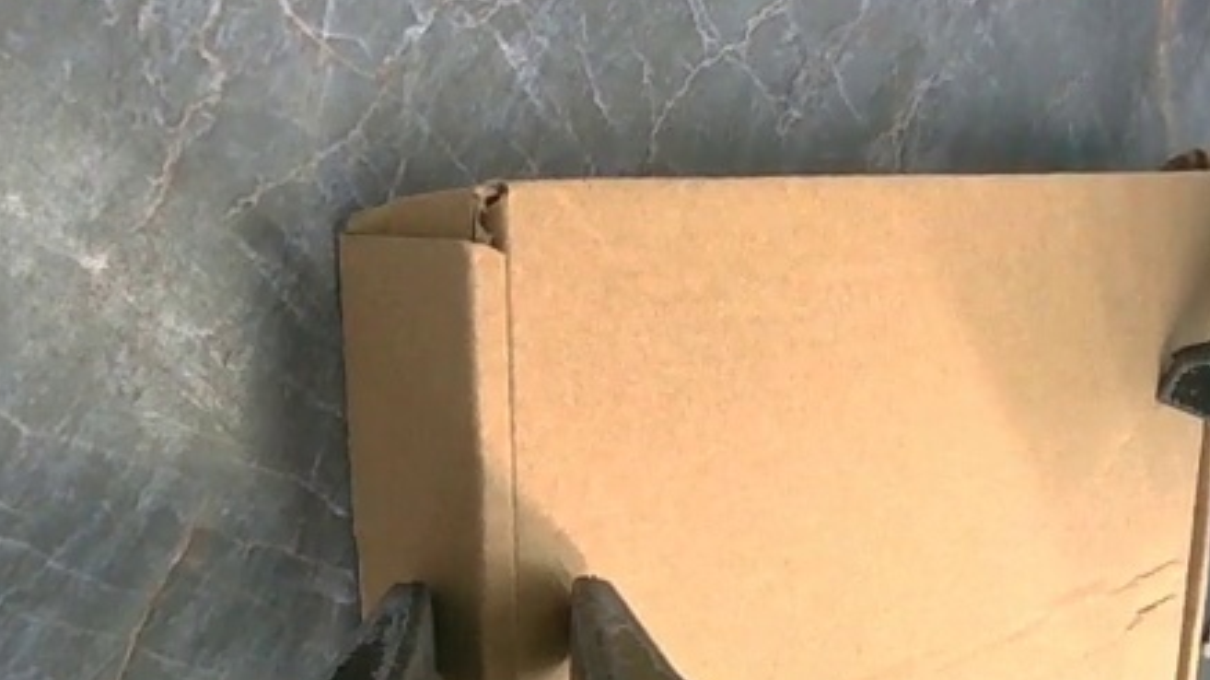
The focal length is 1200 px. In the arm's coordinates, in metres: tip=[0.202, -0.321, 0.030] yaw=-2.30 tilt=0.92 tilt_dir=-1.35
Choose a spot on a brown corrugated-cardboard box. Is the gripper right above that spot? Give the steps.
Brown corrugated-cardboard box: at (769, 396)
Spot straight below the gripper: (500, 603)
Gap right in the picture ≈ 0.042 m
Gap up in the picture ≈ 0.023 m
Picture right, in the arm's axes = (cos(yaw), sin(yaw)) = (cos(-2.30), sin(-2.30)) = (-0.666, -0.746)
Picture up, in the arm's axes = (-sin(yaw), cos(yaw)) = (0.746, -0.666)
Move = gap right × picture right + gap up × picture up = 0.042 × (-0.666, -0.746) + 0.023 × (0.746, -0.666) = (-0.011, -0.047) m
Goal = tip + move = (0.202, -0.321) + (-0.011, -0.047) = (0.191, -0.368) m
Length of the move = √((-0.011)² + (-0.047)²) = 0.048 m
Lined up (within 0.02 m)? 0.048 ≥ 0.02, so no
